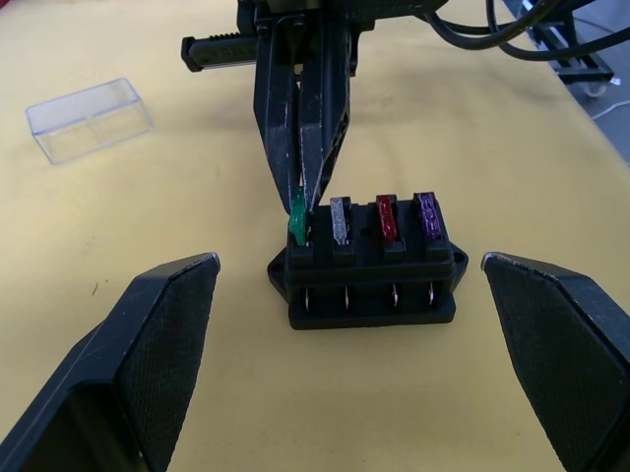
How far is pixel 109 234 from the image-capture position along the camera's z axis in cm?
18.6

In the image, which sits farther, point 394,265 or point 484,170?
point 484,170

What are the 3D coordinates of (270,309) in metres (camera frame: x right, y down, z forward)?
(-0.018, 0.030, 0.158)

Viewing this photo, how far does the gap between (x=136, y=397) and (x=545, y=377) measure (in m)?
0.077

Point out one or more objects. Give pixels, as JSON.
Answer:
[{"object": "clear cover", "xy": [89, 117]}]

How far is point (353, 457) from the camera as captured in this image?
4.77 inches

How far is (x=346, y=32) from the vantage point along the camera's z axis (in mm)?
146

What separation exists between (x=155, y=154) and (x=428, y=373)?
183 mm

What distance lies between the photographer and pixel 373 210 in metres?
0.150

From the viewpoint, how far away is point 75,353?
0.062 m

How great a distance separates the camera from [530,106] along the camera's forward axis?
0.779 ft

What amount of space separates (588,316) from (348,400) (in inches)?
3.43

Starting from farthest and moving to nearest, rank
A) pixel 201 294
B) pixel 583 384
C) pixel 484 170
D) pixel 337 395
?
pixel 484 170 > pixel 337 395 > pixel 201 294 > pixel 583 384

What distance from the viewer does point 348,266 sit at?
137 mm

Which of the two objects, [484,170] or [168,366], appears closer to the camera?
[168,366]

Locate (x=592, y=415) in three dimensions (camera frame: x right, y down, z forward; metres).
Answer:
(0.047, 0.031, 0.064)

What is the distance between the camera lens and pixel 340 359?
0.144 m
